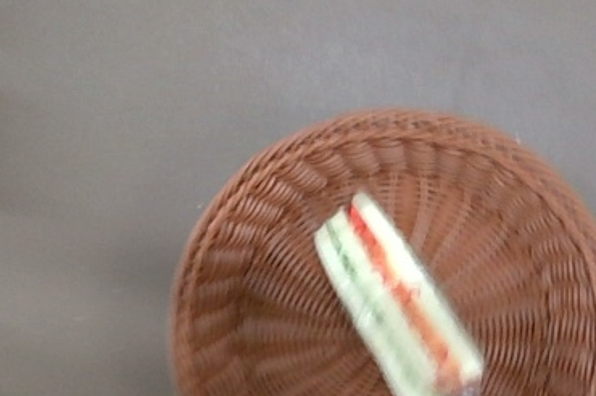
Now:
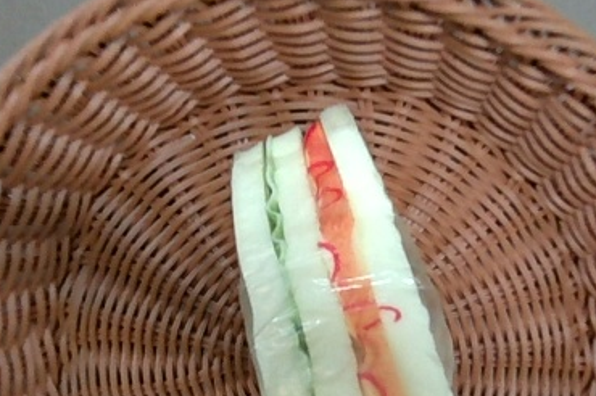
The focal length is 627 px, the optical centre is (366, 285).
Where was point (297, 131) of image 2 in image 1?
[341, 211]
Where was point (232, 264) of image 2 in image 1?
[328, 291]
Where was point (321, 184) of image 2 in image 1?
[363, 237]
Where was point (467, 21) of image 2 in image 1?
[412, 136]
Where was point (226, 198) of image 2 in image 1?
[314, 257]
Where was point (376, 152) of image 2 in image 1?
[386, 207]
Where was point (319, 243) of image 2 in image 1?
[372, 268]
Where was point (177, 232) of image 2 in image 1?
[293, 282]
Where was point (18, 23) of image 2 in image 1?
[174, 196]
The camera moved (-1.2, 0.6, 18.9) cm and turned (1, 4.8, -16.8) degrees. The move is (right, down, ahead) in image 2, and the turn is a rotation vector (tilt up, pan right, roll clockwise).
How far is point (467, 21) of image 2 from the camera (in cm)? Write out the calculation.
Same point in image 1: (412, 136)
Lens distortion: small
Corrected for the turn = (412, 136) rotated by (-1, -4.8, 16.8) degrees = (399, 160)
Disparity in y = 160 − 21 = 139 px
Pixels from centre = 160 − 285 = -125 px
Depth = (focal length × move down − pixels from centre × move ahead) ÷ disparity = (627 × 0.6 − (-125) × 18.9) ÷ 139 = (376.2 − (-2362.5)) ÷ 139 = 2738.7 ÷ 139 = 19.7 cm
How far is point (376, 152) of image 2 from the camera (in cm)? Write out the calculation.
Same point in image 1: (386, 207)
Lens distortion: small
Corrected for the turn = (386, 207) rotated by (-1, -4.8, 16.8) degrees = (354, 219)
Disparity in y = 219 − 152 = 67 px
Pixels from centre = 219 − 285 = -66 px
Depth = (focal length × move down − pixels from centre × move ahead) ÷ disparity = (627 × 0.6 − (-66) × 18.9) ÷ 67 = (376.2 − (-1247.4)) ÷ 67 = 1623.6 ÷ 67 = 24.2 cm
